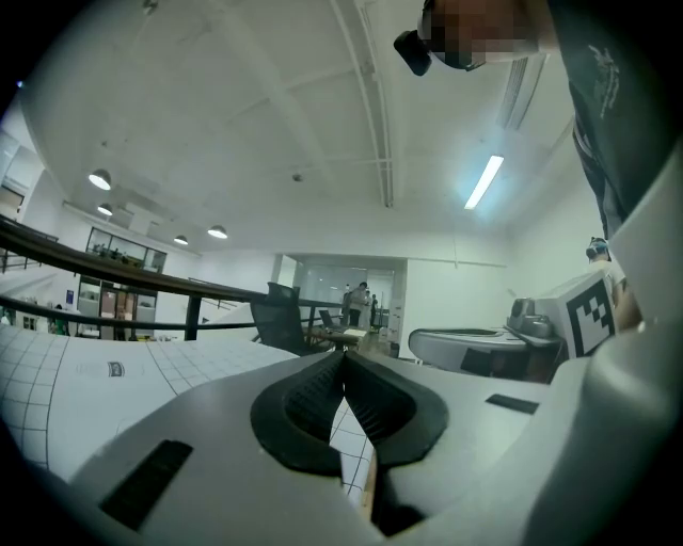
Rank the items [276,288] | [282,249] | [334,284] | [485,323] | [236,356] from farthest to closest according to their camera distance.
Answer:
[334,284] > [282,249] > [485,323] > [276,288] > [236,356]

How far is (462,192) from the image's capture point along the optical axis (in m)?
2.693

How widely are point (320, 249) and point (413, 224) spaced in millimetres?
2209

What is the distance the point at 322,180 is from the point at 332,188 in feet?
0.891

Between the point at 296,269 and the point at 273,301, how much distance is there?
436.7cm

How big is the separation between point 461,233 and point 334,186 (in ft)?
9.908

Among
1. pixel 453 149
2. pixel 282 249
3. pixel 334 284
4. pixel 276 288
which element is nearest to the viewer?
pixel 276 288

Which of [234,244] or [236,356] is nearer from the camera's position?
[236,356]

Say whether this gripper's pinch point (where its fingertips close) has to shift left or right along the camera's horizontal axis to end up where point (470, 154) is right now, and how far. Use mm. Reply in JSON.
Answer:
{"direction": "right", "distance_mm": 2056}

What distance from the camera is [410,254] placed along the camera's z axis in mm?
3264

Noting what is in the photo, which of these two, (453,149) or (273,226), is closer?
(453,149)

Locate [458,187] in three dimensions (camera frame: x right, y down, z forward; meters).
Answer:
(2.326, -1.668, 2.592)

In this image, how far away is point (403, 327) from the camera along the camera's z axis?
10.033ft

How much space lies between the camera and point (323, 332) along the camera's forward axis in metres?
1.544

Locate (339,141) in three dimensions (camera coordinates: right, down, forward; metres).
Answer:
(-0.031, -2.143, 2.245)

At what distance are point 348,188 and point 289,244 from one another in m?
2.005

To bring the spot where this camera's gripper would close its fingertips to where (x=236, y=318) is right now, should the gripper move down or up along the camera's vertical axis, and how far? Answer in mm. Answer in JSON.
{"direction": "down", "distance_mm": 731}

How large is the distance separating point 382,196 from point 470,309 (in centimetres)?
302.4

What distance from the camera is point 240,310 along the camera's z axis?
7.849ft

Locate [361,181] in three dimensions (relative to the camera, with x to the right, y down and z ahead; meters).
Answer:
(0.410, -1.876, 3.135)

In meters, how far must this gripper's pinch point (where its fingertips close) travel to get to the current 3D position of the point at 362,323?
3.691

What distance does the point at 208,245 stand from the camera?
477.0cm

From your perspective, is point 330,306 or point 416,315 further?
point 416,315

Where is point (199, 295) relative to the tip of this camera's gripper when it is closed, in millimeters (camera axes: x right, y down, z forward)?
(-755, 80, 566)

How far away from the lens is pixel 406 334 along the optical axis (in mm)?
3023

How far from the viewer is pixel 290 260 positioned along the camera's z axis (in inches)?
204.12

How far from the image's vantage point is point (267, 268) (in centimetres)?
426.4
